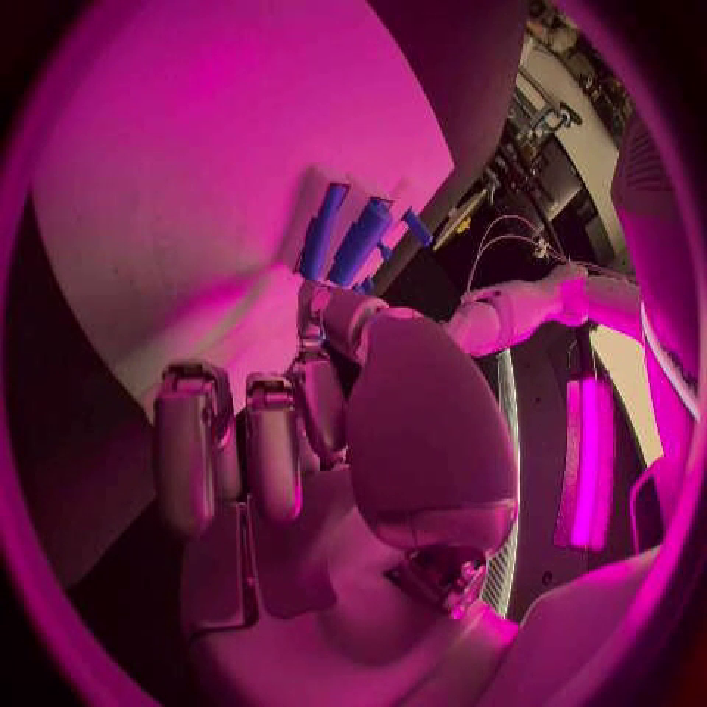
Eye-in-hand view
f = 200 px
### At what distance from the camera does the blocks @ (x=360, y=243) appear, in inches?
5.2 inches or so.

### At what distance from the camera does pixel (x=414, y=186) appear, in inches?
7.5 inches or so.

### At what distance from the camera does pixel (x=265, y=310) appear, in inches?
6.2 inches or so.

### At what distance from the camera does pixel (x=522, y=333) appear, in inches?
12.6 inches or so.

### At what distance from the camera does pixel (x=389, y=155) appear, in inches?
4.7 inches or so.

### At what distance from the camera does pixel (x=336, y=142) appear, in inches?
3.2 inches or so.

